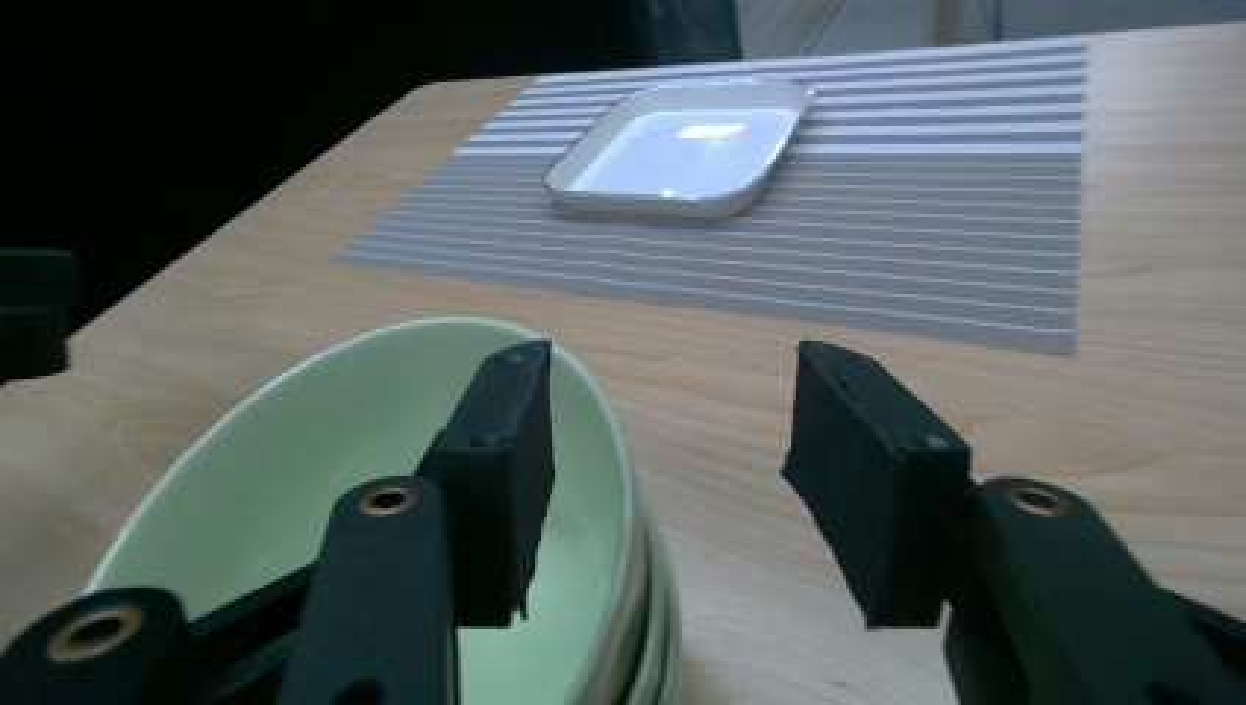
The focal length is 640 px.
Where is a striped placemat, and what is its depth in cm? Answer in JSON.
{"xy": [906, 233], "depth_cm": 31.8}
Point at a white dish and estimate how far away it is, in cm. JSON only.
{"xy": [677, 154], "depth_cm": 43.4}
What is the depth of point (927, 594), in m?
0.08
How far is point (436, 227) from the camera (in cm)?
45.4
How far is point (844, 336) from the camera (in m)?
0.28
